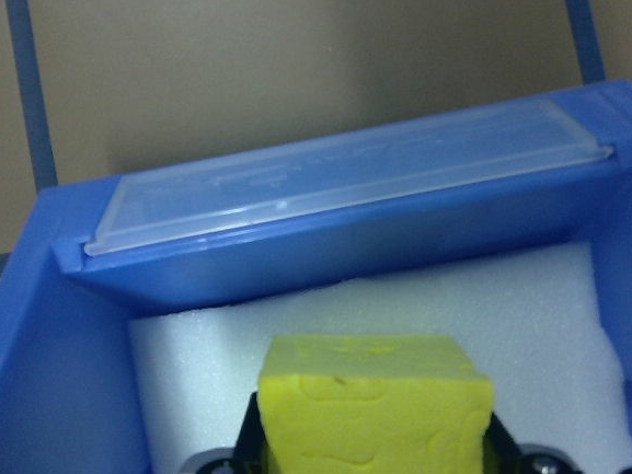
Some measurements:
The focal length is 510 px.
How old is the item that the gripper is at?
Can't tell from a photo.
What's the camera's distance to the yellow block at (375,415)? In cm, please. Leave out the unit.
12.6
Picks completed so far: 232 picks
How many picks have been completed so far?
So far, 232 picks have been completed.
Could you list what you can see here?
I see a yellow block, dark gripper parts, a blue bin with a clear label holder, a white padded-looking sheet and a tan surface with blue lines.
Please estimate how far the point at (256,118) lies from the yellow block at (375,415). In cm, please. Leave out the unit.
14.0
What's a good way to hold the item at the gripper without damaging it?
Grip its sides gently.
